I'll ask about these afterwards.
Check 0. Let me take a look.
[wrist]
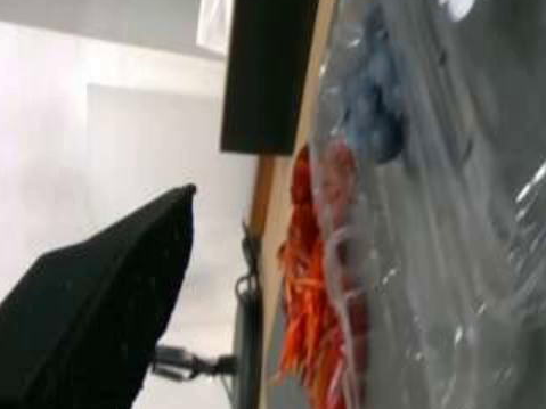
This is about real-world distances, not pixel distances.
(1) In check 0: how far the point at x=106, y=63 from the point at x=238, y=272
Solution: 31.2 centimeters
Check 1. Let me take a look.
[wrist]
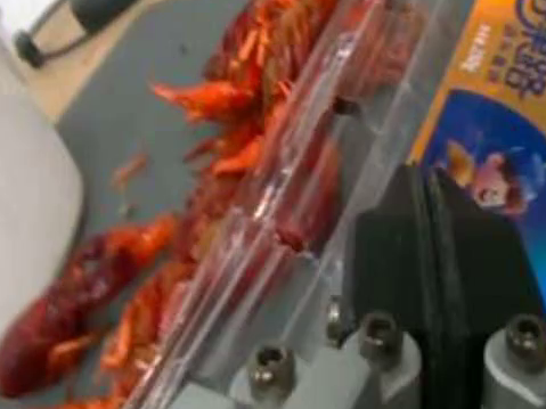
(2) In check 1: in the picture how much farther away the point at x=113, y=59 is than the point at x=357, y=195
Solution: 29.7 centimeters
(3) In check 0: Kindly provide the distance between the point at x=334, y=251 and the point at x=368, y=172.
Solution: 4.4 centimeters
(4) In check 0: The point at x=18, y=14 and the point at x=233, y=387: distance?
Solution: 44.4 centimeters
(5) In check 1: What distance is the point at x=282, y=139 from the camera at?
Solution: 22.1 centimeters
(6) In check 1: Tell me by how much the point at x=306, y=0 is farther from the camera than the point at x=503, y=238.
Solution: 15.7 centimeters
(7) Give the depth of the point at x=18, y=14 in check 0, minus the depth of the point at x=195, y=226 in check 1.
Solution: 45.4 centimeters
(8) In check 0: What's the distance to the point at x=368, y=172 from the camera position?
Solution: 32.6 centimeters
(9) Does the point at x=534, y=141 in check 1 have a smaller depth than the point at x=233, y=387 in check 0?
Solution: yes
